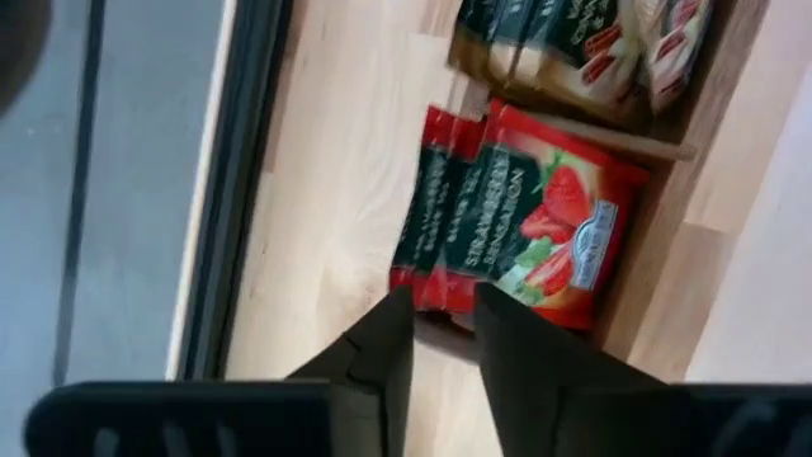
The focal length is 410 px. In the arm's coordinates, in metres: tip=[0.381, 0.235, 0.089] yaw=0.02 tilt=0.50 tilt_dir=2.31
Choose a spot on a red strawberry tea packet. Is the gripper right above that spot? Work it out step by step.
Red strawberry tea packet: at (548, 191)
Spot straight below the gripper: (463, 294)
Error right in the picture ~ 0.026 m
Error up in the picture ~ 0.032 m
Picture right, in the arm's axes = (cos(yaw), sin(yaw)) = (cos(0.02), sin(0.02)) = (1.000, 0.020)
Picture up, in the arm's axes = (-sin(yaw), cos(yaw)) = (-0.020, 1.000)
Move = error right * picture right + error up * picture up = 0.026 * (1.000, 0.020) + 0.032 * (-0.020, 1.000) = (0.025, 0.033) m
Target = tip + move = (0.381, 0.235) + (0.025, 0.033) = (0.406, 0.268) m
Distance to move = sqrt(0.025**2 + 0.033**2) = 0.041 m
Lined up (within 0.02 m)? 0.041 >= 0.02, so no
